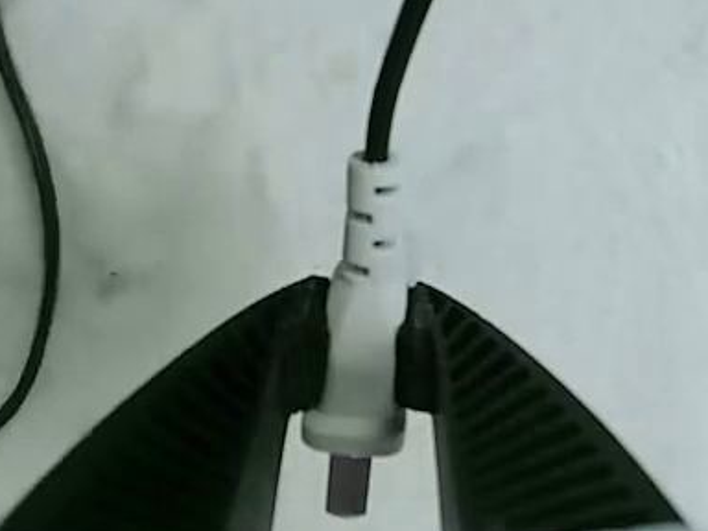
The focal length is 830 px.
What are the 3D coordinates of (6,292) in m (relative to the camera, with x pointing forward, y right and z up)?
(0.211, -0.085, -0.006)

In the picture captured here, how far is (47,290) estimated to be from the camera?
0.678 ft

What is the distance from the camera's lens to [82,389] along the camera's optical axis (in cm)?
20.8

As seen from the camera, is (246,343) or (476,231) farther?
(476,231)

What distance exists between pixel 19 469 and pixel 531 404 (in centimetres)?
14.6

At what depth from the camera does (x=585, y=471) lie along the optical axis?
0.095 m

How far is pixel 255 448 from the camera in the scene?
0.102m

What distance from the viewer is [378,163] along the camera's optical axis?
0.424 ft

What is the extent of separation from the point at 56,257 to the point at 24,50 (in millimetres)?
55

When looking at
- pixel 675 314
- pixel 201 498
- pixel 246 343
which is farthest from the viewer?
pixel 675 314

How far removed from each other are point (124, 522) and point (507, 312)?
0.435ft

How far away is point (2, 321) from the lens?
8.27 inches

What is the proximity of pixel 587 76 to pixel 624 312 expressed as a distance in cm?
6.0

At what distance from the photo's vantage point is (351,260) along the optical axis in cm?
13.3

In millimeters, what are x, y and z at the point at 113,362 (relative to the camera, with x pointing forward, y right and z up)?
(208, -58, -23)

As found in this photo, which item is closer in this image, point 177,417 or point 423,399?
point 177,417

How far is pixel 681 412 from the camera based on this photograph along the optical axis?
0.659 feet

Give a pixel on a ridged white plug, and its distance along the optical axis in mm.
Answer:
[369, 244], 131 mm
